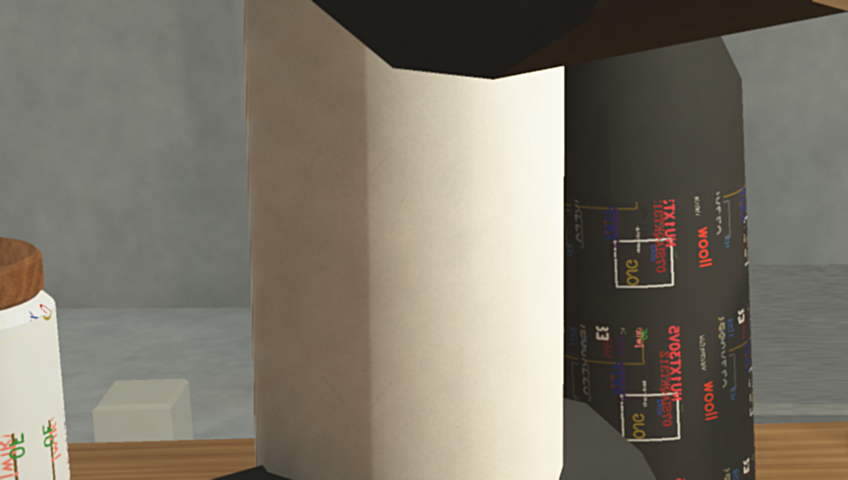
foreground pick, pixel (184, 429) vs pixel (594, 401): pixel (594, 401)
pixel (600, 302) distance from lens: 1057 mm
pixel (697, 307)/pixel (833, 261) farther from lens: pixel (833, 261)
